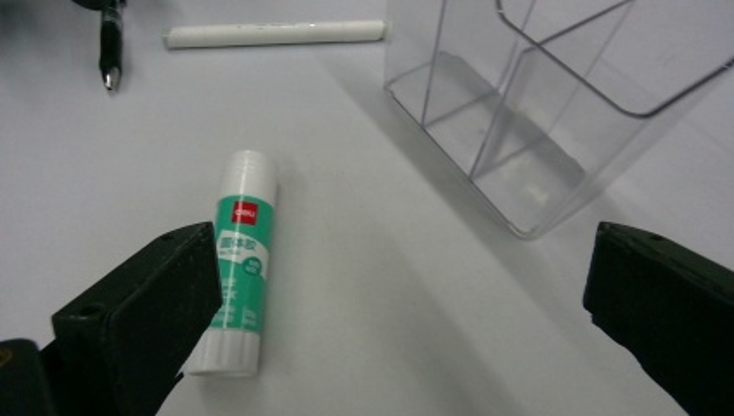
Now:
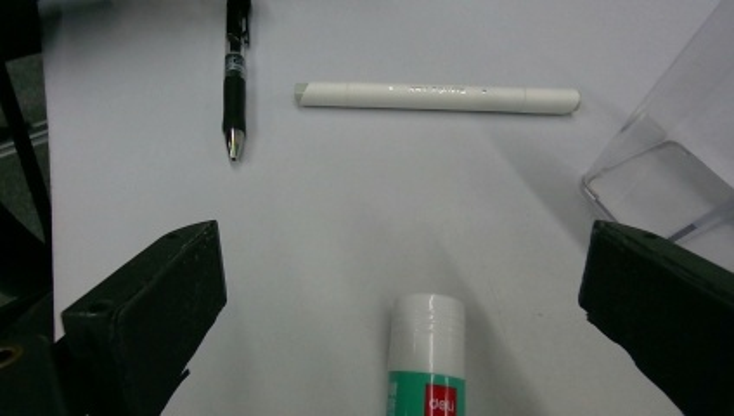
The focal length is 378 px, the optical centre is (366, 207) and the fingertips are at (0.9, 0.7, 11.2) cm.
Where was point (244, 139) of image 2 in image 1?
[120, 74]
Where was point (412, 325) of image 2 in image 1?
[233, 169]
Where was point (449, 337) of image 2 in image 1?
[258, 174]
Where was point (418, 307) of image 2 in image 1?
[239, 158]
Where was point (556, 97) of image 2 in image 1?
[367, 26]
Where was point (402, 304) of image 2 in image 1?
[230, 160]
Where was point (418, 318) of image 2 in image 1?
[237, 165]
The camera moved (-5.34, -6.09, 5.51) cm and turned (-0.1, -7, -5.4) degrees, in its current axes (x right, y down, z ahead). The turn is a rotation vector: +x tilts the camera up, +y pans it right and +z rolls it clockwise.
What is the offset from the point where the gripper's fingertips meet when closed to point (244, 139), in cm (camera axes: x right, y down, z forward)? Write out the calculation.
In image 1: (120, 74)
Lens distortion: small
Without the rotation = (120, 74) rotated by (0.1, 7, 5.4) degrees = (193, 63)
Parallax in y = 63 − 139 = -76 px
Pixels from centre = 63 − 207 = -144 px
Depth = (focal length × move down − pixels from centre × move ahead) ÷ parallax = (378 × (-6.09) − (-144) × 5.51) ÷ (-76) = (-2302.02 − (-793.44)) ÷ (-76) = -1508.58 ÷ (-76) = 19.8 cm
Right of the camera = (x − centre x) × depth ÷ focal length = (244 − 366) × 19.8 ÷ 378 = -6.4 cm
Down from the camera = (y − centre y) × depth ÷ focal length = (139 − 207) × 19.8 ÷ 378 = -3.6 cm
From the fingertips = (right, down, depth) − fingertips = (-6.4, -3.6, 19.8) − (0.9, 0.7, 11.2) = (-7.3, -4.3, 8.6) cm
Would closing now pinch that exact spot? no
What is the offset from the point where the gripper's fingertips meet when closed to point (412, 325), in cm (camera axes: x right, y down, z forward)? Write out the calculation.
In image 1: (233, 169)
Lens distortion: small
Without the rotation = (233, 169) rotated by (0.1, 7, 5.4) degrees = (287, 160)
Parallax in y = 160 − 325 = -165 px
Pixels from centre = 160 − 207 = -47 px
Depth = (focal length × move down − pixels from centre × move ahead) ÷ parallax = (378 × (-6.09) − (-47) × 5.51) ÷ (-165) = (-2302.02 − (-258.97)) ÷ (-165) = -2043.05 ÷ (-165) = 12.4 cm
Right of the camera = (x − centre x) × depth ÷ focal length = (412 − 366) × 12.4 ÷ 378 = 1.5 cm
Down from the camera = (y − centre y) × depth ÷ focal length = (325 − 207) × 12.4 ÷ 378 = 3.9 cm
From the fingertips = (right, down, depth) − fingertips = (1.5, 3.9, 12.4) − (0.9, 0.7, 11.2) = (0.6, 3.2, 1.2) cm
Would closing now pinch that exact spot? no
